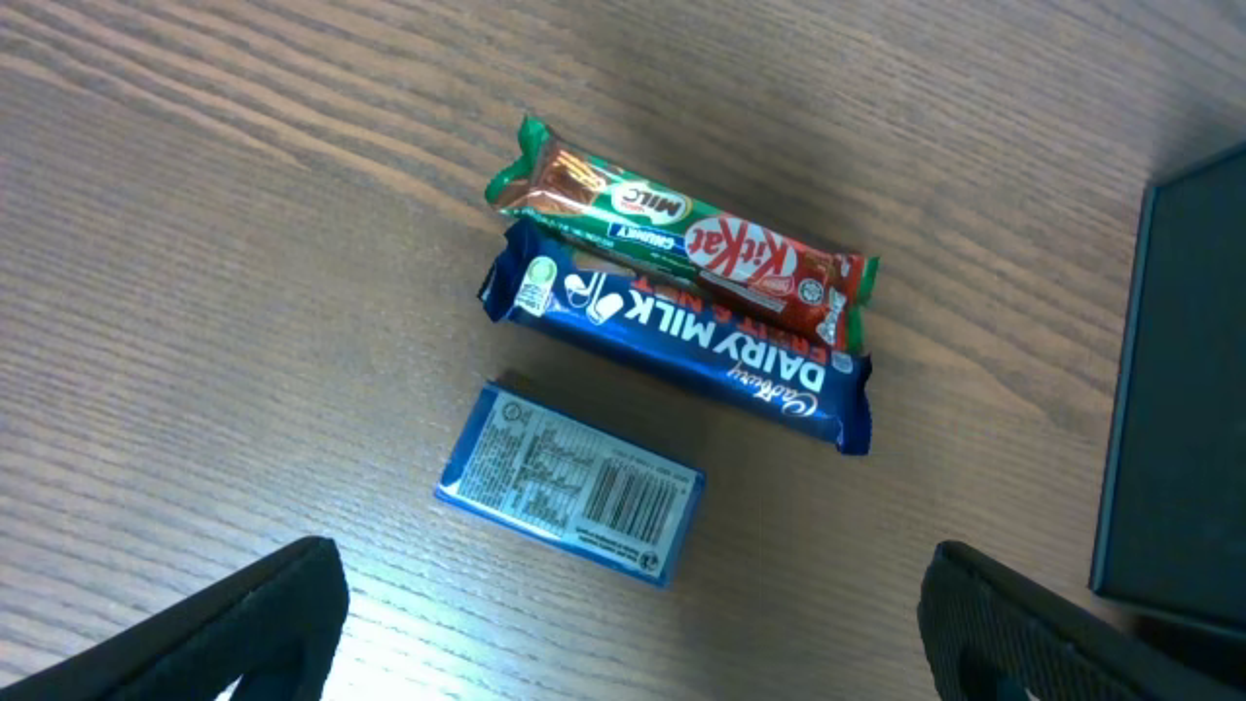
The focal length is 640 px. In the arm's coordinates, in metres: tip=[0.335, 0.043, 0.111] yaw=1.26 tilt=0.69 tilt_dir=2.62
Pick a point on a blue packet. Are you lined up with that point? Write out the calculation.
Blue packet: at (542, 474)
Spot straight below the gripper: (567, 531)
Error right in the picture ≈ -0.009 m
Error up in the picture ≈ 0.017 m
Picture right, in the arm's axes = (cos(yaw), sin(yaw)) = (cos(1.26), sin(1.26)) = (0.306, 0.952)
Picture up, in the arm's axes = (-sin(yaw), cos(yaw)) = (-0.952, 0.306)
Move = error right × picture right + error up × picture up = -0.009 × (0.306, 0.952) + 0.017 × (-0.952, 0.306) = (-0.019, -0.003) m
New position = tip + move = (0.335, 0.043) + (-0.019, -0.003) = (0.316, 0.040) m
Length of the move = √((-0.019)² + (-0.003)²) = 0.019 m
Lined up (within 0.02 m)? 0.019 < 0.02, so yes
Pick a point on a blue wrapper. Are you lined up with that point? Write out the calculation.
Blue wrapper: at (565, 293)
Spot straight below the gripper: (567, 531)
Error right in the picture ≈ -0.003 m
Error up in the picture ≈ 0.077 m
Picture right, in the arm's axes = (cos(yaw), sin(yaw)) = (cos(1.26), sin(1.26)) = (0.306, 0.952)
Picture up, in the arm's axes = (-sin(yaw), cos(yaw)) = (-0.952, 0.306)
Move = error right × picture right + error up × picture up = -0.003 × (0.306, 0.952) + 0.077 × (-0.952, 0.306) = (-0.074, 0.021) m
New position = tip + move = (0.335, 0.043) + (-0.074, 0.021) = (0.261, 0.064) m
Length of the move = √((-0.074)² + 0.021²) = 0.077 m
Lined up (within 0.02 m)? 0.077 ≥ 0.02, so no
